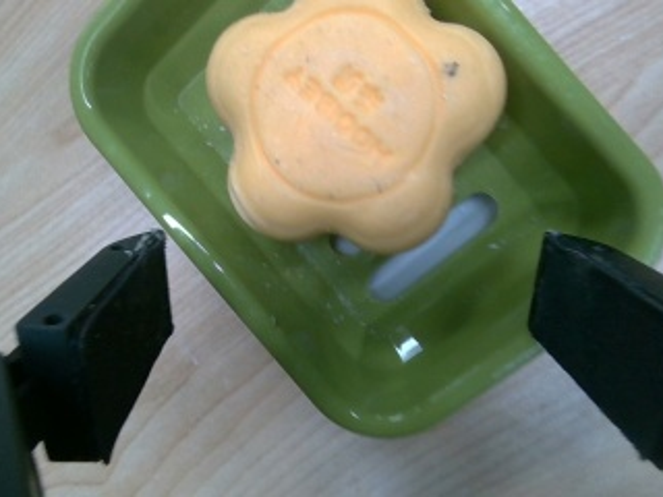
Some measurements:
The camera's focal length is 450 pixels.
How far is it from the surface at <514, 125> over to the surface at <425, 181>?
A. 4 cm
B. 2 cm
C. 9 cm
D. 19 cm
A. 4 cm
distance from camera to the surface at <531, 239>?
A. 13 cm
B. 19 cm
A. 13 cm
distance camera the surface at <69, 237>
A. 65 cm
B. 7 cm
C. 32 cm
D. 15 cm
D. 15 cm
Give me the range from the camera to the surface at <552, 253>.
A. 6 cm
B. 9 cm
B. 9 cm
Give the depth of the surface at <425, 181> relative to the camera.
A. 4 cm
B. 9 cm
B. 9 cm
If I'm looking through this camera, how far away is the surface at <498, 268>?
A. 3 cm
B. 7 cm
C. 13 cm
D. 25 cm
C. 13 cm
